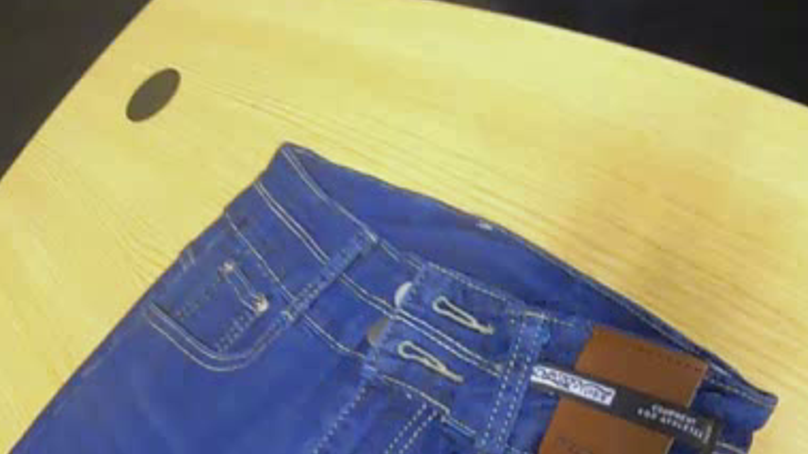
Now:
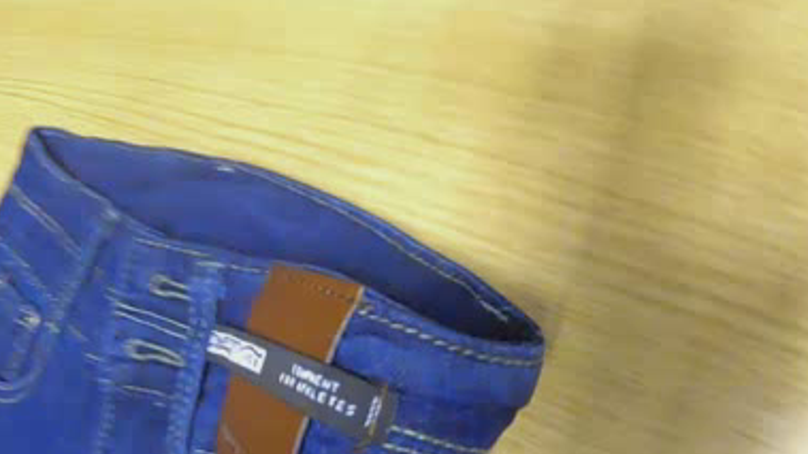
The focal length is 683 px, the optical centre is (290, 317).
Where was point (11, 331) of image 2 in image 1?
[233, 310]
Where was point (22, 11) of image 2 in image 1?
[259, 31]
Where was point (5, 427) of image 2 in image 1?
[205, 391]
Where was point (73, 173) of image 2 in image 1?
[330, 193]
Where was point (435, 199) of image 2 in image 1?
[650, 282]
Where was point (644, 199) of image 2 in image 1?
[791, 311]
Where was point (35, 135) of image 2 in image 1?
[287, 149]
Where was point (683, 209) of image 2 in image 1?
out of view
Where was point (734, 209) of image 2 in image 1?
out of view
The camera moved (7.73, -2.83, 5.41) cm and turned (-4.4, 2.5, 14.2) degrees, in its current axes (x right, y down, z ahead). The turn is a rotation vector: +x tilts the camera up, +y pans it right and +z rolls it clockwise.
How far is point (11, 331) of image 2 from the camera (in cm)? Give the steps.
Same point in image 1: (233, 310)
Lens distortion: too large to triangulate
Depth ≈ 28.7 cm
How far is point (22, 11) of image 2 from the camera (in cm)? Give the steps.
Same point in image 1: (259, 31)
Lens distortion: too large to triangulate
Depth ≈ 37.0 cm
